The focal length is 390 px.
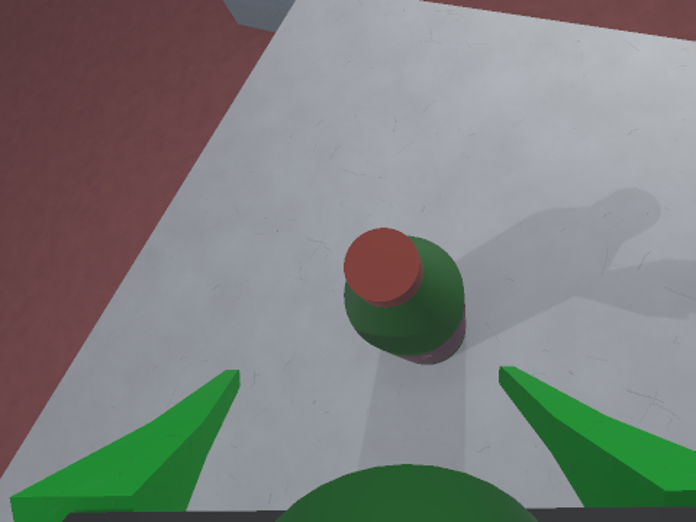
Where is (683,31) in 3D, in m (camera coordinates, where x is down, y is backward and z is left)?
(-0.624, -1.090, -0.912)

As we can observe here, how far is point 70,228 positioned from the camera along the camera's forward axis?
61.16 inches

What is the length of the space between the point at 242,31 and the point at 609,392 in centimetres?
178.7

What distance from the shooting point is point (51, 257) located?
1.54 meters

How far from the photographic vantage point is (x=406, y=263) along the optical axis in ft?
0.49

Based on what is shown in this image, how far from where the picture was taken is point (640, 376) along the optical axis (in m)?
0.26

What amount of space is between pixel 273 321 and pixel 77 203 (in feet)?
5.38

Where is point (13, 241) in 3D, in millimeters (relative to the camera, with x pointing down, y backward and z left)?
(-82, -1629, 1412)

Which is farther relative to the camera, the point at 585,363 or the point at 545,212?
the point at 545,212

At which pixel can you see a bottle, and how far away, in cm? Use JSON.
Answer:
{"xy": [395, 282], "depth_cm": 15.0}

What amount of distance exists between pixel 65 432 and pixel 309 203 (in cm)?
32.3

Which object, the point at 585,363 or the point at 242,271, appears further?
the point at 242,271

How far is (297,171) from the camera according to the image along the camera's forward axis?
0.39 m

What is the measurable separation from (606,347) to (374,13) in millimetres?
381

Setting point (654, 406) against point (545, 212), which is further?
point (545, 212)

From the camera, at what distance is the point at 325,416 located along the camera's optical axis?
0.31 m

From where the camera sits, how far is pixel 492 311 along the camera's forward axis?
11.74 inches

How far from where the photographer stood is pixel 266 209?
38.3cm
